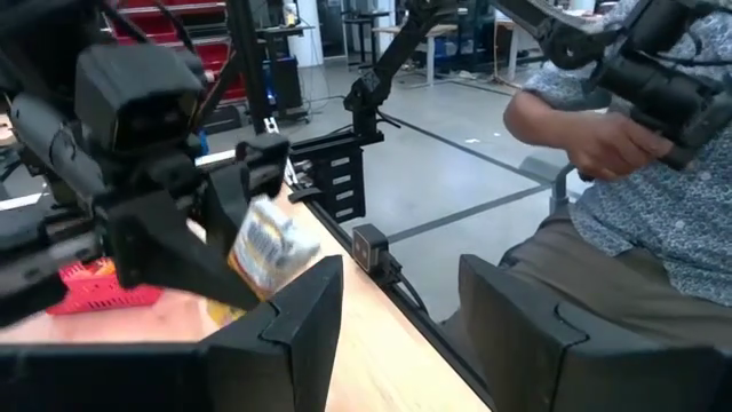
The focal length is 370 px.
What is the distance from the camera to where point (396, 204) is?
2392 mm

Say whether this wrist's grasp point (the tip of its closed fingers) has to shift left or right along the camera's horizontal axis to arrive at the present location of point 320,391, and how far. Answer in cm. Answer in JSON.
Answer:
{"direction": "left", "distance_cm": 2.1}

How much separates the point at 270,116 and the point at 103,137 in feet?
1.965

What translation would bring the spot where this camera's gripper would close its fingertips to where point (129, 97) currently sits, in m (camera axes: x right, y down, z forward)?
(-0.117, -0.069, 0.054)

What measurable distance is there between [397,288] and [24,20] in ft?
1.232

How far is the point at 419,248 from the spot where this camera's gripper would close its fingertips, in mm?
1867

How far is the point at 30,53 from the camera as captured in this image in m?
0.191

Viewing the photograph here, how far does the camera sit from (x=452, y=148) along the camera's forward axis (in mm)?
3175

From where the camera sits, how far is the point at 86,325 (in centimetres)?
41.6

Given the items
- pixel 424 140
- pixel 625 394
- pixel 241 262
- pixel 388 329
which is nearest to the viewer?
pixel 625 394

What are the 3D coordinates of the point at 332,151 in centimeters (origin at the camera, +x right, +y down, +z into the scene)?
(-8.5, -13.2, 85.3)

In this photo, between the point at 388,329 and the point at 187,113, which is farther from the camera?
the point at 388,329

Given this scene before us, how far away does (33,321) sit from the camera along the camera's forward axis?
1.409 ft

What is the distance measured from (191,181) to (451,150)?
3.082 m

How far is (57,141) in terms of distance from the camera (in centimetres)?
20.9

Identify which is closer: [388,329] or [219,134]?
[388,329]

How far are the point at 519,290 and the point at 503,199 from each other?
2399 mm

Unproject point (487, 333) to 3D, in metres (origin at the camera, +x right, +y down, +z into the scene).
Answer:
(0.028, 0.029, 0.086)

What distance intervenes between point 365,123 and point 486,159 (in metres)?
2.247

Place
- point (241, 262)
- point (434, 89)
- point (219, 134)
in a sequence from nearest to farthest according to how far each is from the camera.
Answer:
point (241, 262) < point (219, 134) < point (434, 89)

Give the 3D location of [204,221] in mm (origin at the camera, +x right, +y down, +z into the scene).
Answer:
(-101, 7, 226)

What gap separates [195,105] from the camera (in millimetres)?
195

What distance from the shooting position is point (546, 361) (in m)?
0.063

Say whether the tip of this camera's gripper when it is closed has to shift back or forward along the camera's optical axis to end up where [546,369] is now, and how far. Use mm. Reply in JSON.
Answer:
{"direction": "back", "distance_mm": 46}

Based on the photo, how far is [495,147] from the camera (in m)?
3.118

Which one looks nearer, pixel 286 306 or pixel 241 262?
pixel 286 306

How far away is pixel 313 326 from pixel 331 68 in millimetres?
5817
